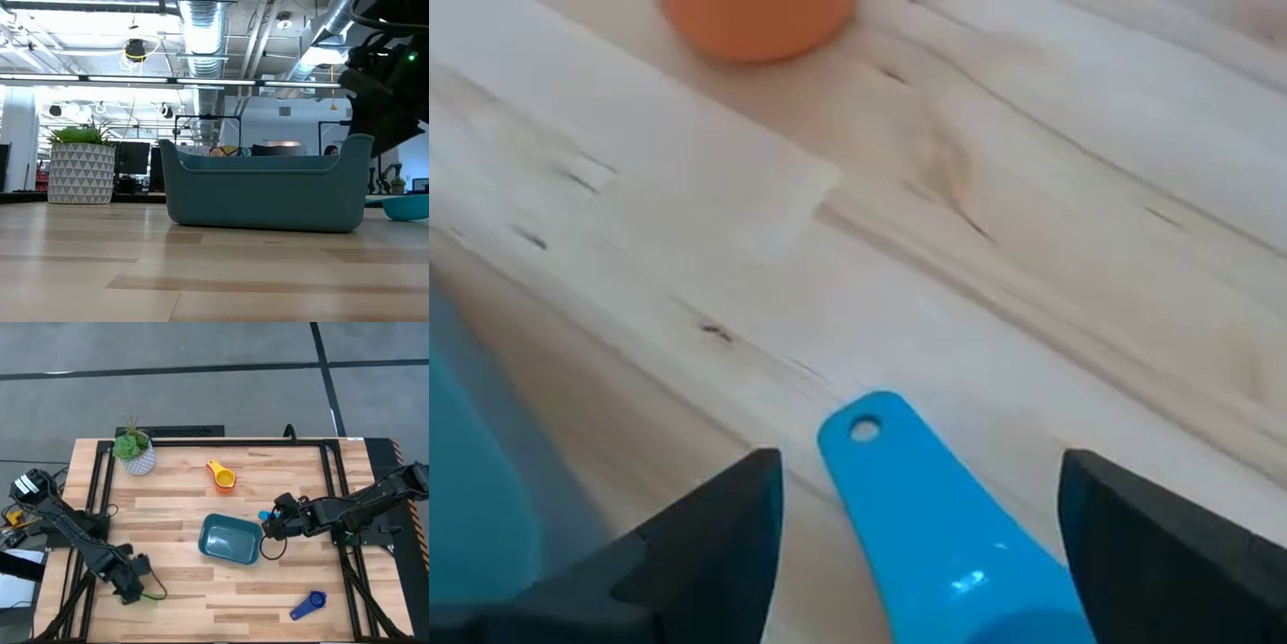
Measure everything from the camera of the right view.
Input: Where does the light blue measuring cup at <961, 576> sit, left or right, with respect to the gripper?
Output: Easy: right.
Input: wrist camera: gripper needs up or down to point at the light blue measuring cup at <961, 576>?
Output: The gripper should go down.
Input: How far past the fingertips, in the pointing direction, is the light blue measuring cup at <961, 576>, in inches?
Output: About 1.6 inches.
